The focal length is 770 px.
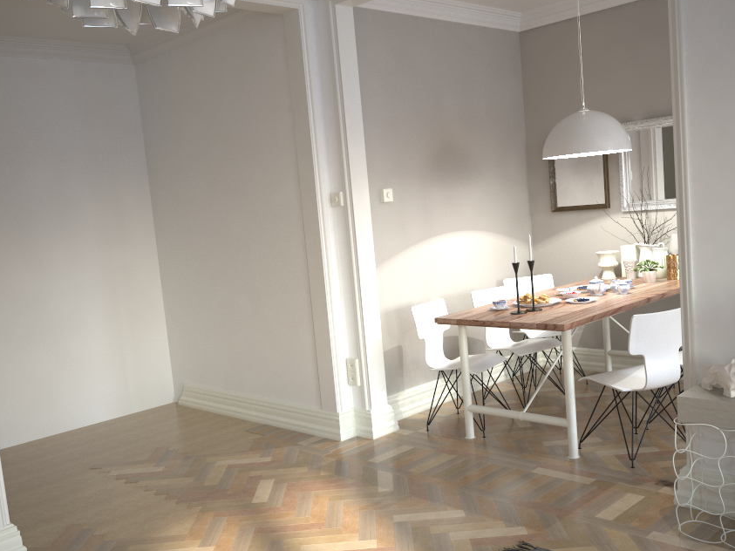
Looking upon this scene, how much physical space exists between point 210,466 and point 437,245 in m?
2.17

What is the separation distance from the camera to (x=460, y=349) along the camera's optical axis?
4.56 m

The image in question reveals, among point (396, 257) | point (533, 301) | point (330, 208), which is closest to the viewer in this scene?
point (533, 301)

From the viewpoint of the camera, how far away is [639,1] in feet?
17.9

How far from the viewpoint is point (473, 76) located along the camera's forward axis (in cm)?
575

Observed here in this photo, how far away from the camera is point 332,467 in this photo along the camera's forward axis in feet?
14.1

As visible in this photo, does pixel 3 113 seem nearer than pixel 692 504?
No

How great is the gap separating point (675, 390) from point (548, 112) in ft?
7.53

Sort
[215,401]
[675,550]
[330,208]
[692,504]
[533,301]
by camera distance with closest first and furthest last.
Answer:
[675,550] < [692,504] < [533,301] < [330,208] < [215,401]

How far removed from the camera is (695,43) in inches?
124

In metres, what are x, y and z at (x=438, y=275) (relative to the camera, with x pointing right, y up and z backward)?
(0.50, 0.00, -5.48)

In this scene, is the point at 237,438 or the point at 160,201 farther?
the point at 160,201

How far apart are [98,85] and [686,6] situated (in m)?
4.21

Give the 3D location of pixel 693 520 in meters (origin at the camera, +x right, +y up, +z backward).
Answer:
(1.35, -1.02, -3.20)

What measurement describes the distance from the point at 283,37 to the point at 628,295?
8.54ft

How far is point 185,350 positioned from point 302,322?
1.50 metres

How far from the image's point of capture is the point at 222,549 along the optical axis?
3.33 metres

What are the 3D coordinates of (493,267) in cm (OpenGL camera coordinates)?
(97, 6, -594)

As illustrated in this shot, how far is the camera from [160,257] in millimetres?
6084

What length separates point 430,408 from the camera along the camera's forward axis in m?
5.34

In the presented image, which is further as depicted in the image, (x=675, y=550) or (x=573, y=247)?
(x=573, y=247)

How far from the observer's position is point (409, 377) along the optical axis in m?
5.26

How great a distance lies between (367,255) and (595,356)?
2281mm
